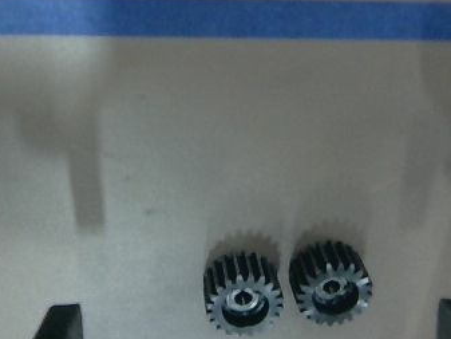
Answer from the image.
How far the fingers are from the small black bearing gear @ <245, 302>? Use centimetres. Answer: 1.3
